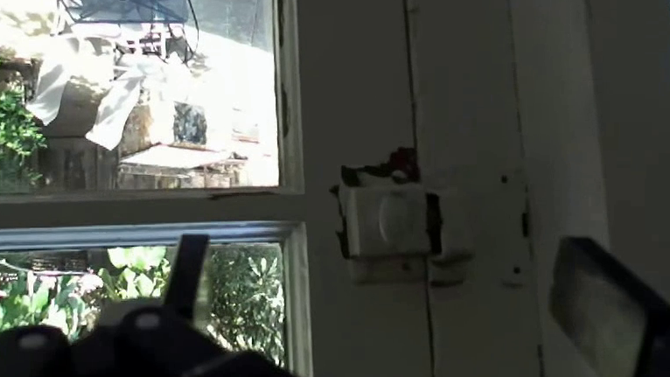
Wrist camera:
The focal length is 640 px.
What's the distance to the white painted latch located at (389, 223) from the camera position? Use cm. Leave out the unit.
25.1

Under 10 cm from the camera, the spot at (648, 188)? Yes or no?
No

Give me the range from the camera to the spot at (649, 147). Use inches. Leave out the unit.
9.7

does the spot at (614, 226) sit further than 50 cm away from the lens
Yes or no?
No

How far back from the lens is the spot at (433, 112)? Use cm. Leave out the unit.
27.9

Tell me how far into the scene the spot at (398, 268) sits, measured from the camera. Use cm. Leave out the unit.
26.2

